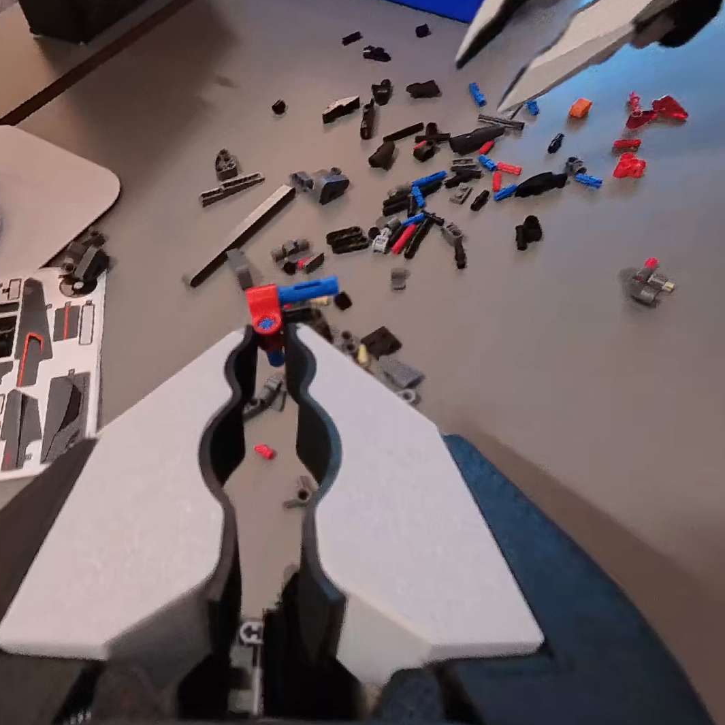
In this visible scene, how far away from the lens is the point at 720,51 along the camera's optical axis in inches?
18.22

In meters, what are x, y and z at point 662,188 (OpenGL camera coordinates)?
(0.178, 0.106, -0.384)

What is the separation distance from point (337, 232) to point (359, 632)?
12.20 inches

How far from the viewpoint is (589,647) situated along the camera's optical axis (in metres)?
0.07

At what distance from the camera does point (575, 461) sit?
0.28 meters

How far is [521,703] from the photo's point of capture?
2.35 inches

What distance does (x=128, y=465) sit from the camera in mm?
82

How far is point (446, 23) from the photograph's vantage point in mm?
495

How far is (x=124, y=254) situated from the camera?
34.9 centimetres

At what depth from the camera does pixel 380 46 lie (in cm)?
47.8

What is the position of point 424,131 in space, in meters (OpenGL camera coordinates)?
(0.038, 0.166, -0.417)

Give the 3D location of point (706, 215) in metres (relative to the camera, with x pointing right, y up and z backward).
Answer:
(0.196, 0.085, -0.370)

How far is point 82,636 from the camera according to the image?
5.8cm
